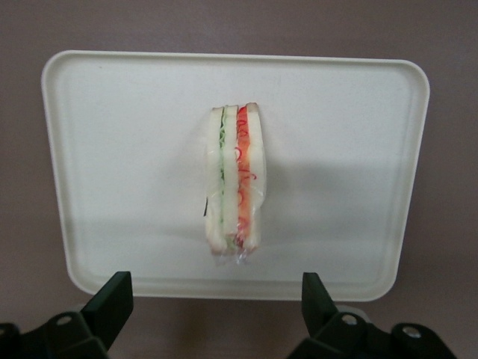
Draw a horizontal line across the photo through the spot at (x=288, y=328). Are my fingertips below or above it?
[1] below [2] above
2
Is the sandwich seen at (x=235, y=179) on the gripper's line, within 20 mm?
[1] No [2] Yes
1
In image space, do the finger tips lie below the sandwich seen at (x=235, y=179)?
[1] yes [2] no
1
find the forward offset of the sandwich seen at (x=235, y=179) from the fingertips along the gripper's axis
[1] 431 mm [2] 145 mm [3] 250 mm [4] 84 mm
4
